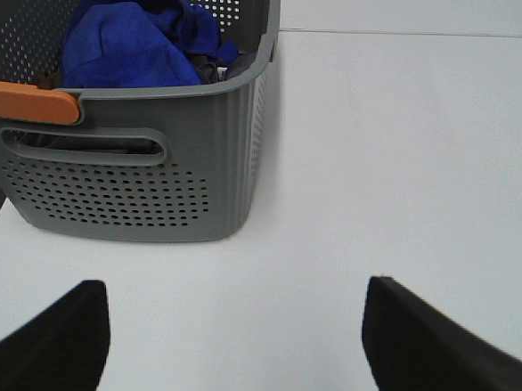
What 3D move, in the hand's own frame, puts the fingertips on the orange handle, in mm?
left by 138, up by 29, forward by 186
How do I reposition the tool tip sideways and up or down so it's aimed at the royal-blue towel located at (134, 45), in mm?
left by 109, up by 52
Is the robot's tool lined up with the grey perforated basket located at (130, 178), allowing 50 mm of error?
No.
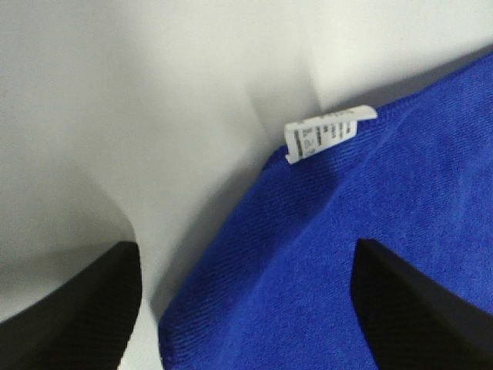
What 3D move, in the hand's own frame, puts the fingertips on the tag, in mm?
right by 27, up by 40, forward by 16
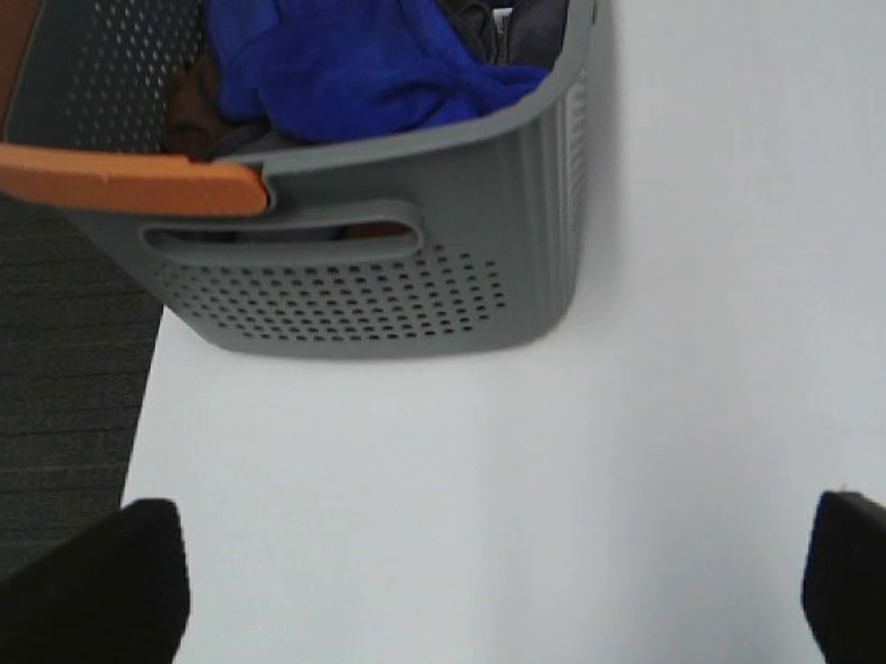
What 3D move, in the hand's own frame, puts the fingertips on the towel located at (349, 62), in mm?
left by 80, up by 64, forward by 387
